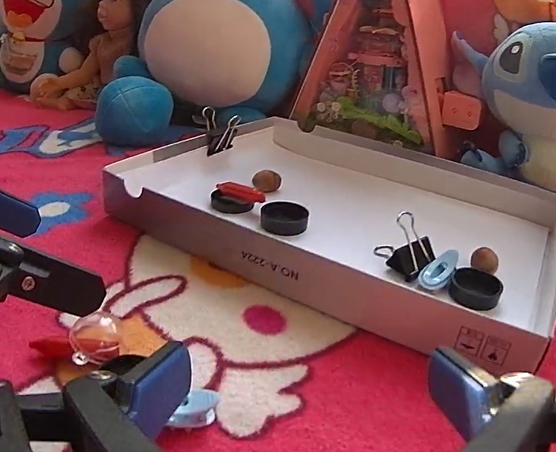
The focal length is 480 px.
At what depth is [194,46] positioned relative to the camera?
50.3 cm

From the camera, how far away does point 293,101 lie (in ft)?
1.737

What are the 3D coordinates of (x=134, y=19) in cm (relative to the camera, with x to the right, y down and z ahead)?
(-19.0, -26.9, 58.1)

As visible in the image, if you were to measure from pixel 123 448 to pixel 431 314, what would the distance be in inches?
7.44

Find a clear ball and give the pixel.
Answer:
(94, 336)

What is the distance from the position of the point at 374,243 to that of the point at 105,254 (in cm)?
18.5

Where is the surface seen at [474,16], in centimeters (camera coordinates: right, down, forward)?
(22.4, -24.4, 49.7)

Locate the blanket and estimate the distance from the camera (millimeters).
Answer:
(385, 405), 208 millimeters

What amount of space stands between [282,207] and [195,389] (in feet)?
0.587

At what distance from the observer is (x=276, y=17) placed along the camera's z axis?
0.503m

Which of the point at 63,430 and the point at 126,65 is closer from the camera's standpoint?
the point at 63,430

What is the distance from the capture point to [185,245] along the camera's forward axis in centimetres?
30.8

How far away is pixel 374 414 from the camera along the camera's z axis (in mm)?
203

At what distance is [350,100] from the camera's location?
0.511 meters

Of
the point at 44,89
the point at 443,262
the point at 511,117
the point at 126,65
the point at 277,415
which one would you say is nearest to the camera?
the point at 277,415

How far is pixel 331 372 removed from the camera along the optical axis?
22.7cm

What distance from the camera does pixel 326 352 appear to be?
0.784ft

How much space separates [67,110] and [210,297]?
468 millimetres

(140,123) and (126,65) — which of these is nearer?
(140,123)
